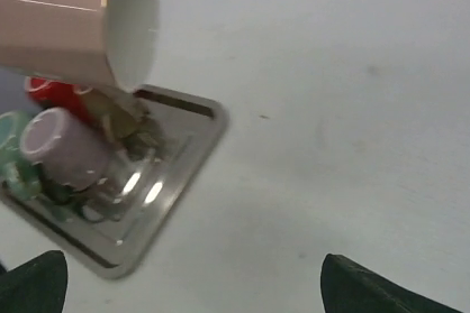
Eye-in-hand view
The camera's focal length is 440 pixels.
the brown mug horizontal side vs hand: Left.
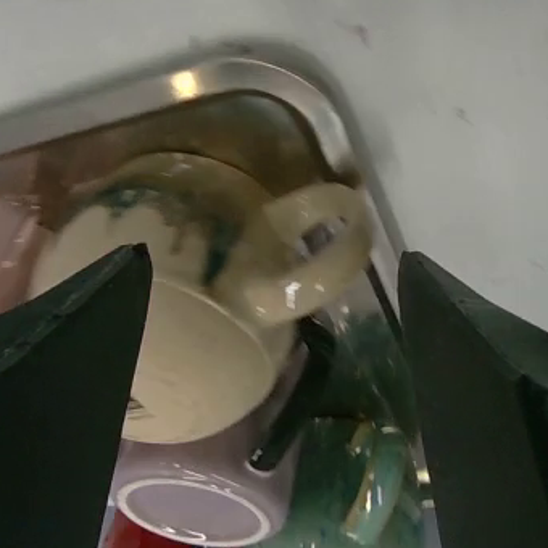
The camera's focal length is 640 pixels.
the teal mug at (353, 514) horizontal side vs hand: Right.
